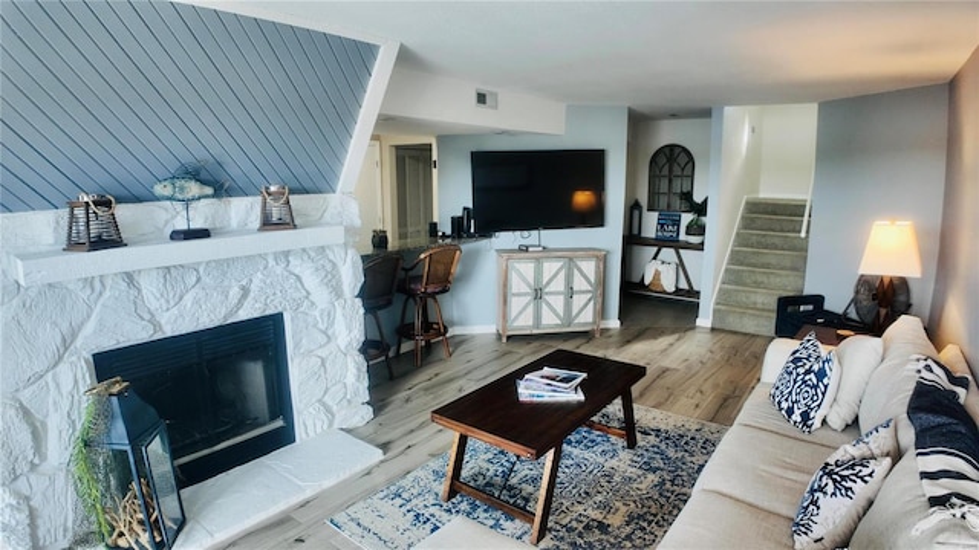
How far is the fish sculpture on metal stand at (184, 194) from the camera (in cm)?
249.2
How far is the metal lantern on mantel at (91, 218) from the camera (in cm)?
222.1
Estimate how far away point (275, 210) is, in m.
2.900
